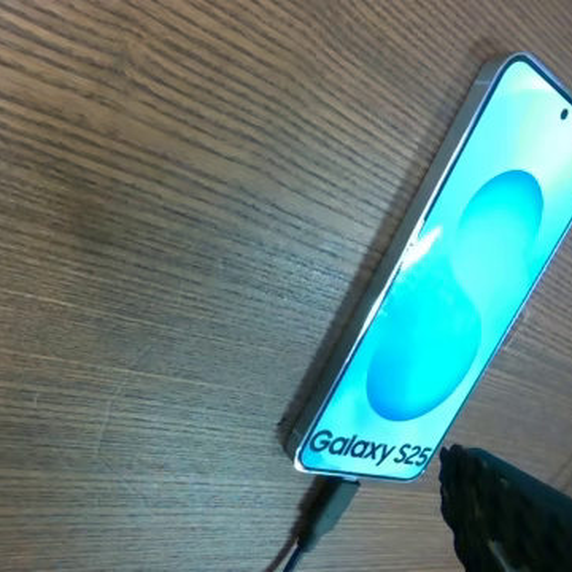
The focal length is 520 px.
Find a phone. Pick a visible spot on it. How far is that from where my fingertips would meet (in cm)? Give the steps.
Where the fingertips would meet: at (211, 469), depth ≈ 9.5 cm
Phone: at (526, 148), depth ≈ 16.0 cm
Forward = object depth − fingertip depth = 16.0 − 9.5 = 6.5 cm
Right of the fingertips ≈ 9.8 cm
Down from the fingertips ≈ -7.7 cm
Straight-line distance = √(forward² + right² + down²) = √(6.5² + 9.8² + (-7.7)²) = 14.1 cm
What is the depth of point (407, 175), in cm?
15.5
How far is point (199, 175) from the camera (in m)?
0.127
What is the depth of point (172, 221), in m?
0.128
